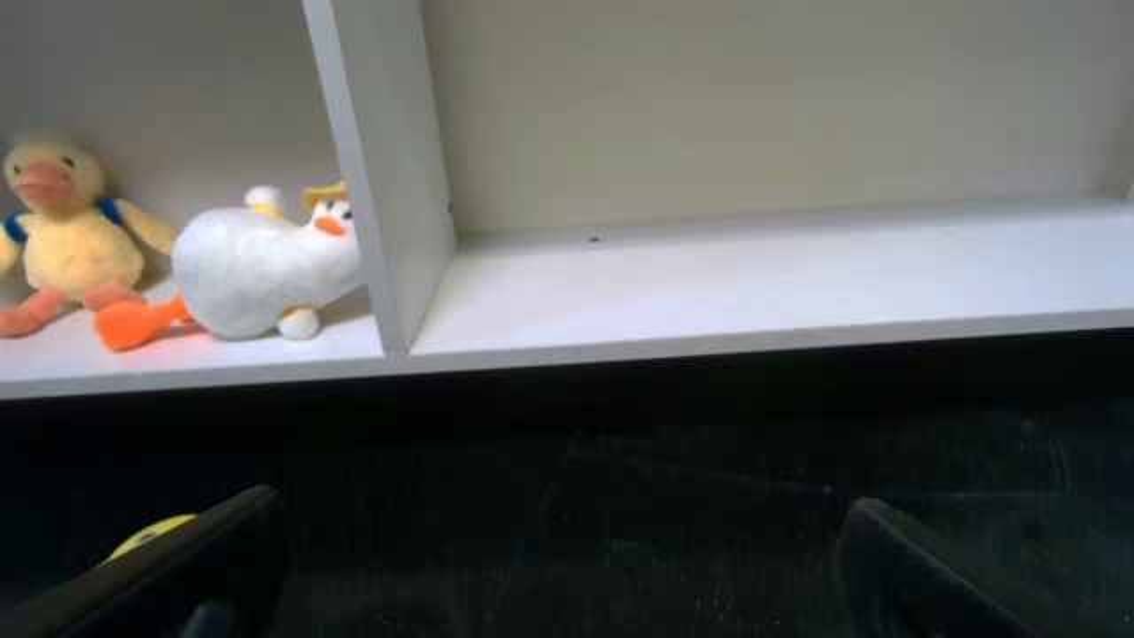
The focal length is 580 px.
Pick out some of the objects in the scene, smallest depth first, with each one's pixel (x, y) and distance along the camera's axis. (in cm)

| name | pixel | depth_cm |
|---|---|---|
| white plush duck | [248, 272] | 31.4 |
| yellow plush duck | [75, 243] | 38.0 |

